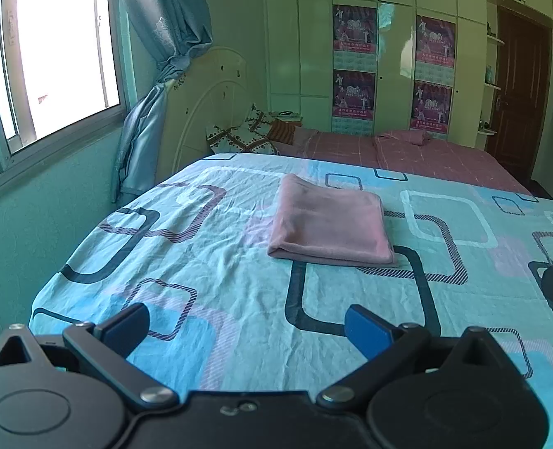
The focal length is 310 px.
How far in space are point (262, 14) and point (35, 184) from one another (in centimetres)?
241.0

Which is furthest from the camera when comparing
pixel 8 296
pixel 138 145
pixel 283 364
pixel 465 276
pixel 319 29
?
pixel 319 29

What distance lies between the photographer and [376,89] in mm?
2537

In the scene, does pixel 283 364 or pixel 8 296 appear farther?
pixel 8 296

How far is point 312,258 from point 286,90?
255.5 cm

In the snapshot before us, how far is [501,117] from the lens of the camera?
266.9 cm

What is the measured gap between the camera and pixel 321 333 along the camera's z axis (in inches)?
16.06

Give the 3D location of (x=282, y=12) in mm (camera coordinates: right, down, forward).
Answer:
(101, -1914, 2297)

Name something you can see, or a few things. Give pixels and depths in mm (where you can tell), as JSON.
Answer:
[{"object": "folded cloth", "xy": [328, 222], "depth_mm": 615}, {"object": "wardrobe", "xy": [380, 57], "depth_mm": 2364}, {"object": "bedsheet", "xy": [215, 284], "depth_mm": 491}, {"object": "window", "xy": [8, 57]}]

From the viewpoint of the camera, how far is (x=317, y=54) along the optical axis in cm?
247.6

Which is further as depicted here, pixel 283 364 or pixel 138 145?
pixel 138 145

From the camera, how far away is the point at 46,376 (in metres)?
0.051

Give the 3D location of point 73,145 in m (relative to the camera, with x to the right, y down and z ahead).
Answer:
(-0.651, -0.263, 0.817)

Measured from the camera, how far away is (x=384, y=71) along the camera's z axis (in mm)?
2427

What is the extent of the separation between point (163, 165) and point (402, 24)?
242.3 centimetres

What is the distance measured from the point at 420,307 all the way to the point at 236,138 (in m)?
1.314

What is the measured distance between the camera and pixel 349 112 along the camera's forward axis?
8.866 feet

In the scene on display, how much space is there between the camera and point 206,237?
601 mm
